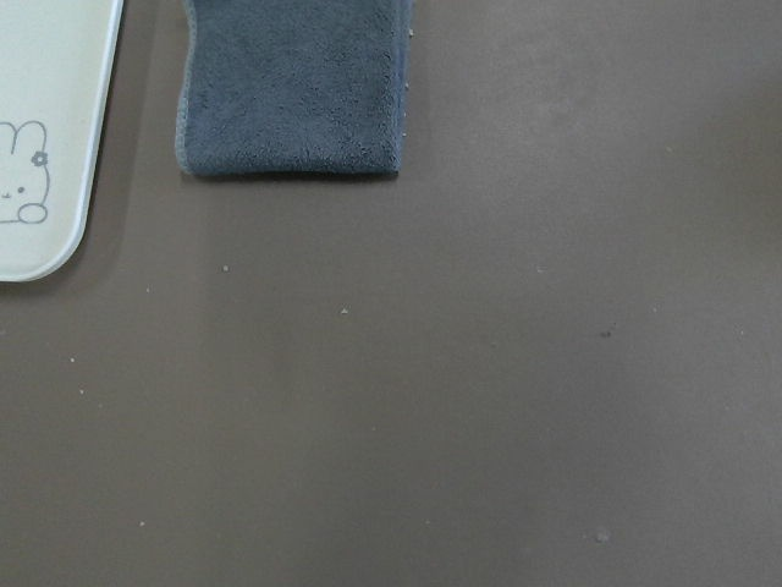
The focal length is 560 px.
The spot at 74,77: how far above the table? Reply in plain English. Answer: The spot at 74,77 is 0 mm above the table.
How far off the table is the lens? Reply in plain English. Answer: The lens's height over the table is 288 mm.
